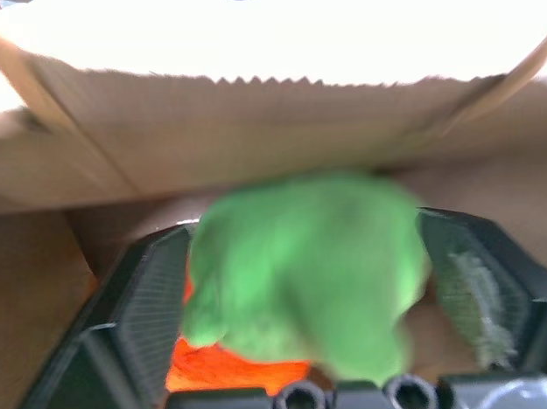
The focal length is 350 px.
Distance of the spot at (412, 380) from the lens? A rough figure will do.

6 cm.

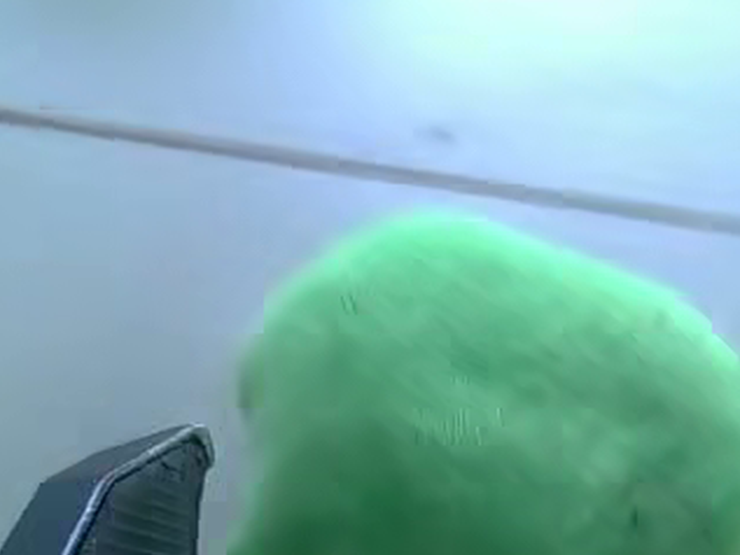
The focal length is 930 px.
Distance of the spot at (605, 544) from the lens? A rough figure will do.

10 cm.

